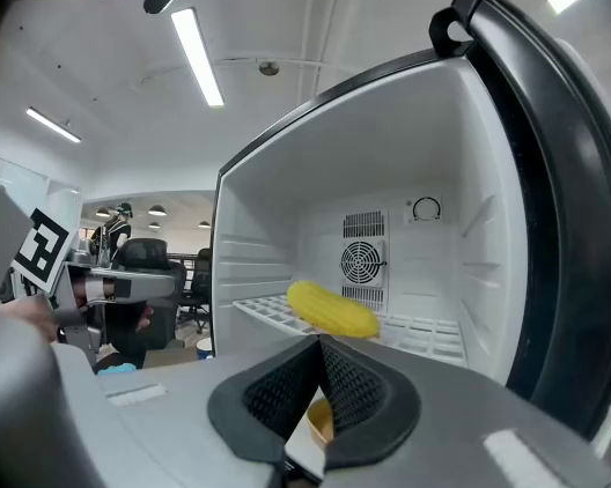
From where this photo was taken, how far away is point (197, 231)? Use meters.
Answer: around 3.88 m
Tell me how far into the scene point (175, 216) sits, measured from the camera. Use meters.
Answer: around 3.64 m
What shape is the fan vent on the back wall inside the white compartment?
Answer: The fan vent is round.
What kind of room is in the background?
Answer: It looks like an office with desk chairs and ceiling lights.
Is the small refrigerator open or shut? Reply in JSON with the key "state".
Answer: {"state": "open"}
Where along the depth axis is point (437, 157), counting from the camera? Use meters.
Answer: around 0.17 m
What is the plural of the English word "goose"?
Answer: The plural of "goose" is "geese".
At what distance from the camera does the corn at (332, 309) appear? Use meters.
Answer: around 0.19 m
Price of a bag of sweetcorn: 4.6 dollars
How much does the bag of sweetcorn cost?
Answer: The bag of sweetcorn costs 4.6 dollars.
